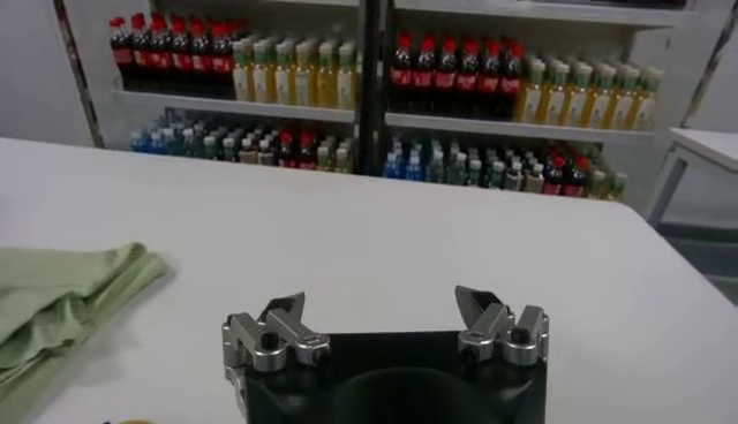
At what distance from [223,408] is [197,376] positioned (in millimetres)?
39

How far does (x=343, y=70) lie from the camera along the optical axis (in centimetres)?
126.8

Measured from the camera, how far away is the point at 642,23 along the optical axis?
1122 millimetres

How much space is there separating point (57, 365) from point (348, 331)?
0.772 feet

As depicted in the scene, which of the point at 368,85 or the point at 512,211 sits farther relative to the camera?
the point at 368,85

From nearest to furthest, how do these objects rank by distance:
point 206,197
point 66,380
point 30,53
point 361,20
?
point 66,380 → point 206,197 → point 361,20 → point 30,53

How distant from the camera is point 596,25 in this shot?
4.640 ft

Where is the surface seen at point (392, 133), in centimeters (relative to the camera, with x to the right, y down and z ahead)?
(7.7, -33.2, 152.1)

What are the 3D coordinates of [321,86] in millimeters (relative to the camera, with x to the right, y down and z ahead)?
(-178, -442, 1302)

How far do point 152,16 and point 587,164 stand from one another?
1.659 m

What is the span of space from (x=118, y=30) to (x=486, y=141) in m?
1.375

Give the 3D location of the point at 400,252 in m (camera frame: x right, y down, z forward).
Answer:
(0.033, 0.044, 0.464)

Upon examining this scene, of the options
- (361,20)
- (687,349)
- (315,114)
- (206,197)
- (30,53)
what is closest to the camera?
(687,349)

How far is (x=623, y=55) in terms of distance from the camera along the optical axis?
4.762ft

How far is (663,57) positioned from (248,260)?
1.584 metres

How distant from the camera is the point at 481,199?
0.601 metres

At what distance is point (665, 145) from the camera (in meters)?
1.208

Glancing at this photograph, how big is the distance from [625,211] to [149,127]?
1.595 meters

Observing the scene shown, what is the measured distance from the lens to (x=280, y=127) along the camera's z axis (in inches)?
60.87

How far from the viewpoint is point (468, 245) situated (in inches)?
19.25

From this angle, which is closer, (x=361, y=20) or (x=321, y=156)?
(x=361, y=20)

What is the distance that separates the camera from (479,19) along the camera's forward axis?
4.599 feet

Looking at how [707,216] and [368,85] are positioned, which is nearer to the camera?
[368,85]
